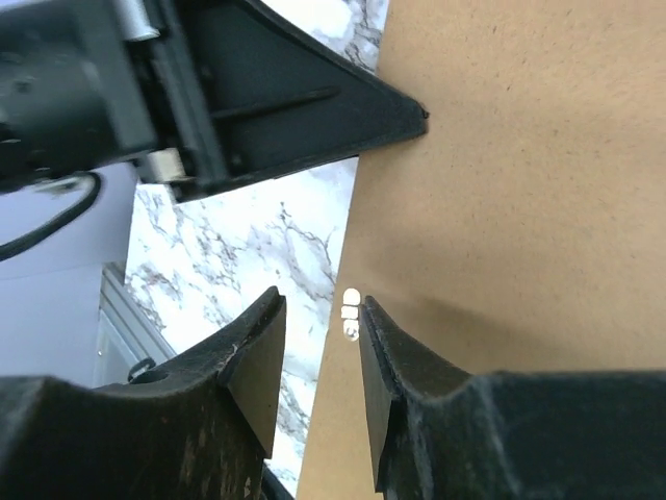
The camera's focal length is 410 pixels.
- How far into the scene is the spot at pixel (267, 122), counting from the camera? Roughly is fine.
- ~6 inches
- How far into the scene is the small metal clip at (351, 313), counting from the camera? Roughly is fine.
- ~7 inches
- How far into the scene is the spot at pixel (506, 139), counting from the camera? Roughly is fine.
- ~6 inches
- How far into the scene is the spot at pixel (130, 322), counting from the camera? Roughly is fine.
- ~21 inches
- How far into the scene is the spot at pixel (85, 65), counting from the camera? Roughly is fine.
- ~5 inches
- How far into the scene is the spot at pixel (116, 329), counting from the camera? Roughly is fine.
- ~22 inches
